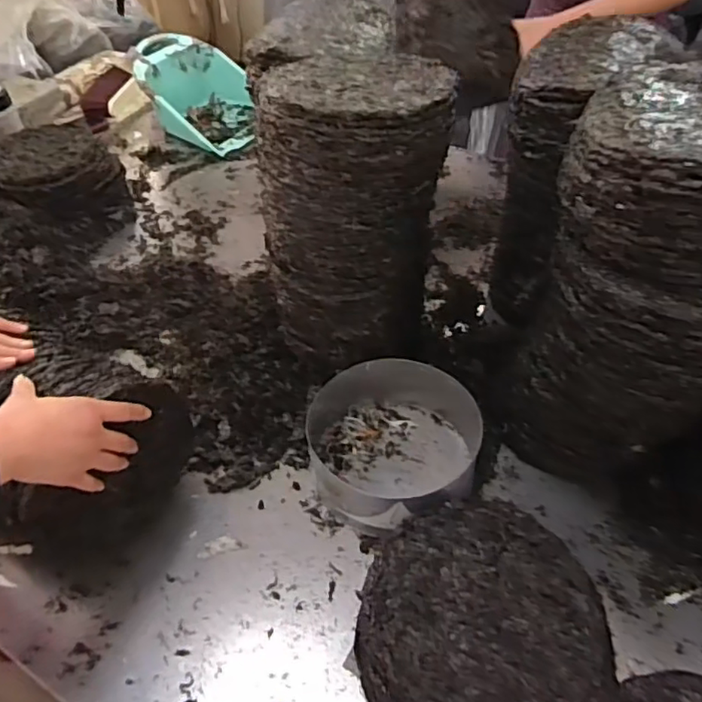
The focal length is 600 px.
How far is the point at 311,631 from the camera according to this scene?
2.066ft

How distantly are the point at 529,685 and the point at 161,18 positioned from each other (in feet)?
7.253

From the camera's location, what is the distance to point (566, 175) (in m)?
0.547

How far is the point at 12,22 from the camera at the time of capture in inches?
54.89

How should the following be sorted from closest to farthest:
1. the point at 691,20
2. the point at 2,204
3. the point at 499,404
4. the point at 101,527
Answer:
the point at 101,527 < the point at 499,404 < the point at 2,204 < the point at 691,20

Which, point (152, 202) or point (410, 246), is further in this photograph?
point (152, 202)

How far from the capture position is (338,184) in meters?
0.616

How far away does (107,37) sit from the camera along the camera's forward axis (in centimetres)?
164.8

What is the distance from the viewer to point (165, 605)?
25.71 inches

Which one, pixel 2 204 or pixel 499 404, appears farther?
pixel 2 204

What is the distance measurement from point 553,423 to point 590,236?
0.237 metres

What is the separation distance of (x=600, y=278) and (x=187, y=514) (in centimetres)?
53.1

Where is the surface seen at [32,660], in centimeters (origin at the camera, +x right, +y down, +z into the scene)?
(-32.5, 31.6, 61.5)

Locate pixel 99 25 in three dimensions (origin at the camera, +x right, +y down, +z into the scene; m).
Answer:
(-0.682, -0.885, 1.621)

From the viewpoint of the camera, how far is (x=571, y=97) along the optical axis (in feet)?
2.061

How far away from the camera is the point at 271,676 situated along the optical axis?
59.7 cm

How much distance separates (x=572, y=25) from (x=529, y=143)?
6.78 inches

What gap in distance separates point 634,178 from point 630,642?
0.459m

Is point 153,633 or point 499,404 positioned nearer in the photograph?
point 153,633

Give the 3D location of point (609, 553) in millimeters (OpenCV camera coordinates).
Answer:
(291, 228, 679)

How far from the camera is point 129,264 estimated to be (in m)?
1.077

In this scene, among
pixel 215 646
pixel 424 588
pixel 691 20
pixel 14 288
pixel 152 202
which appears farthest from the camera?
pixel 691 20

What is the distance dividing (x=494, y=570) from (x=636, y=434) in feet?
0.694
